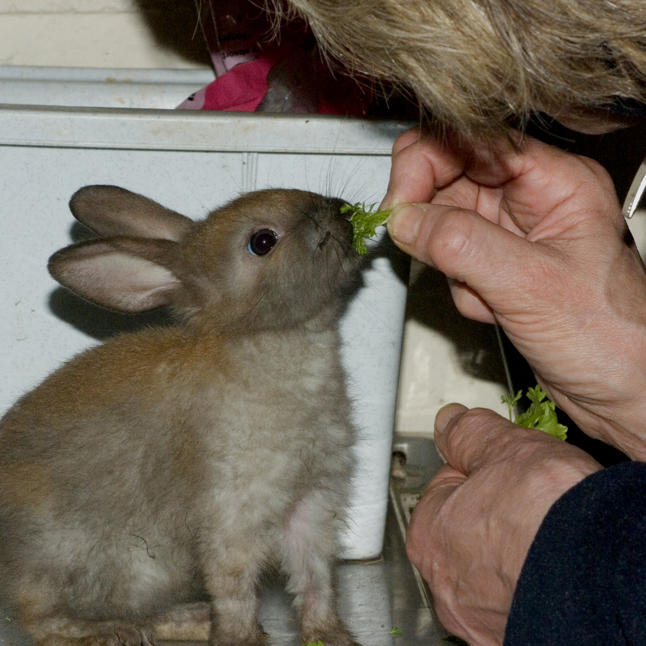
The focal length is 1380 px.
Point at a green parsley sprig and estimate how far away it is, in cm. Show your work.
Location: (537, 413)
Endpoints: (502, 395), (566, 434)
Size in the image = √((566 - 502)² + (434 - 395)²) = 75 px
Real size ≈ 3.3 cm
Distance from the camera = focal length · real size / size in the image = 1380 · 3.3 / 75 = 60.7 cm
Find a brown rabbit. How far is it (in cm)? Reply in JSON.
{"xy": [181, 434], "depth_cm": 57.4}
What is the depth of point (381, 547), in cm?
68.7
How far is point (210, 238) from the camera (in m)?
0.60
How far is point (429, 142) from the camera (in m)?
0.57
